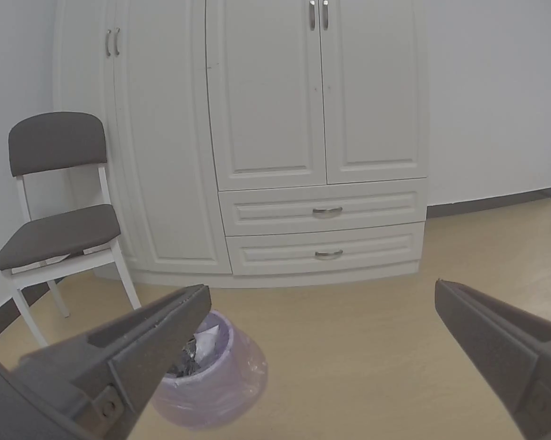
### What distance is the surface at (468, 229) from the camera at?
1209 millimetres.

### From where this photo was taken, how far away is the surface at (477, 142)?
1210 millimetres.

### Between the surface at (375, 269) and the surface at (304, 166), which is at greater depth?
The surface at (375, 269).

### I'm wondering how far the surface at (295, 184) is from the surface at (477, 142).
1336 millimetres.

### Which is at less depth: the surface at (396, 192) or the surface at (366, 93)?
The surface at (366, 93).

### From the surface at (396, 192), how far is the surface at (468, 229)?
813 millimetres.

